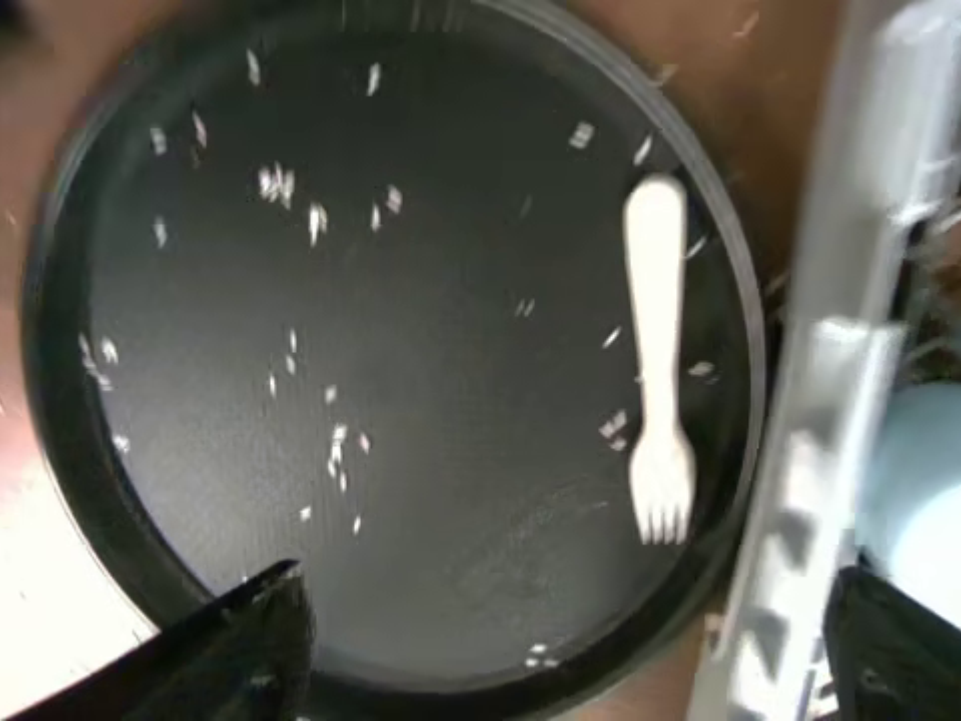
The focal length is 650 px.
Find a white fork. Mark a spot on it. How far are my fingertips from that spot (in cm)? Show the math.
Where the fingertips would meet: pixel (559, 598), depth ≈ 9.5 cm
White fork: pixel (661, 463), depth ≈ 28.9 cm
Ahead = object depth - fingertip depth = 28.9 - 9.5 = 19.4 cm
Right of the fingertips ≈ 4.5 cm
Down from the fingertips ≈ 1.2 cm
Total distance = sqrt(ahead^2 + right^2 + down^2) = sqrt(19.4^2 + 4.5^2 + 1.2^2) = 20.0 cm
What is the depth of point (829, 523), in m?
0.191
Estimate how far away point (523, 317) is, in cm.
29.6
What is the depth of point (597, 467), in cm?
30.0
